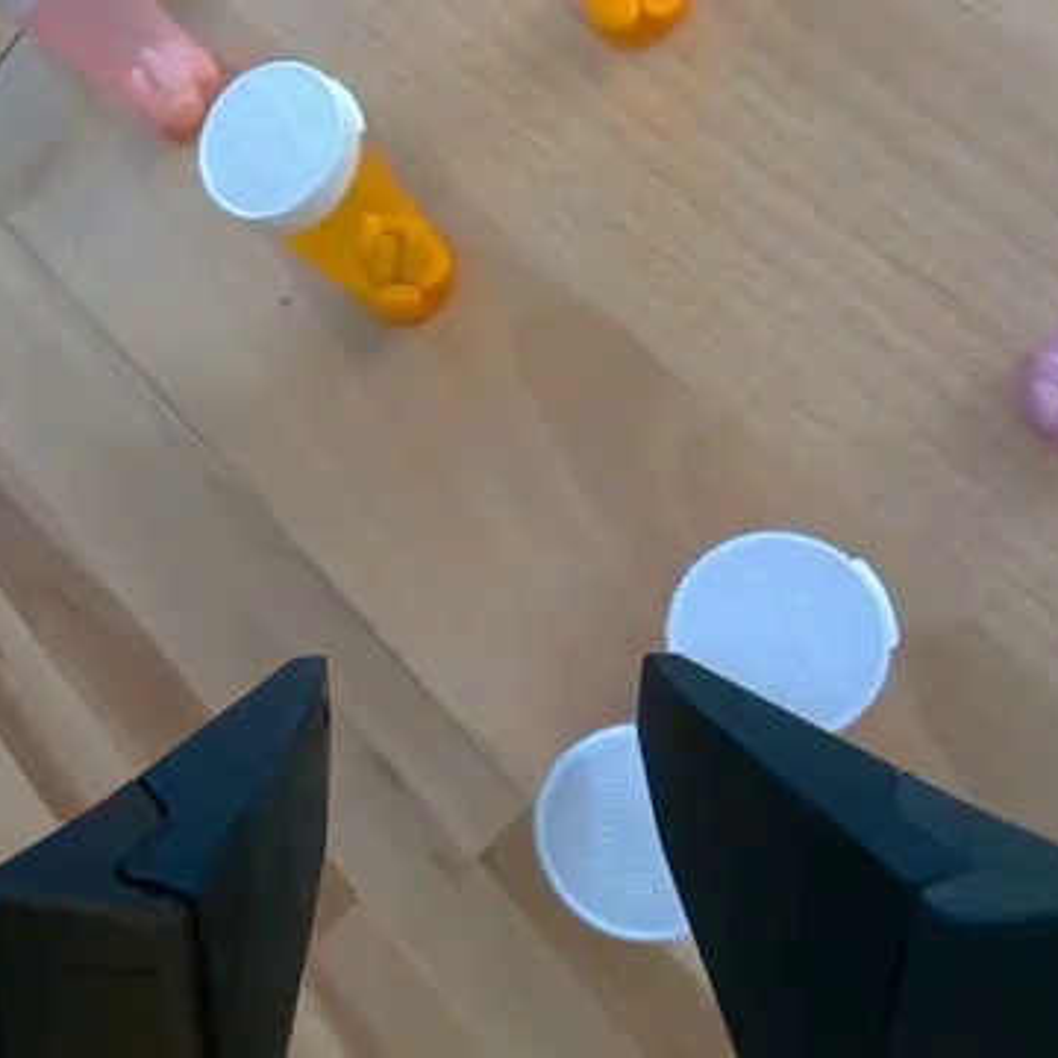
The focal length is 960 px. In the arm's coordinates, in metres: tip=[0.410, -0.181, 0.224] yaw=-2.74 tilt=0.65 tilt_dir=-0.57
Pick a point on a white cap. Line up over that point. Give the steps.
White cap: pixel (283, 133)
Going straight down, the gripper lands at: (630, 689)
Gap right in the image ≈ -0.038 m
Gap up in the image ≈ 0.086 m
Image right, in the arm's axes = (cos(yaw), sin(yaw)) = (cos(-2.74), sin(-2.74)) = (-0.920, -0.391)
Image up, in the arm's axes = (-sin(yaw), cos(yaw)) = (0.391, -0.920)
Move = gap right × image right + gap up × image up = -0.038 × (-0.920, -0.391) + 0.086 × (0.391, -0.920) = (0.069, -0.064) m
Target = tip + move = (0.410, -0.181) + (0.069, -0.064) = (0.479, -0.245) m
Length of the move = √(0.069² + (-0.064)²) = 0.094 m
Lined up before moving (within 0.02 m)? 0.094 ≥ 0.02, so no
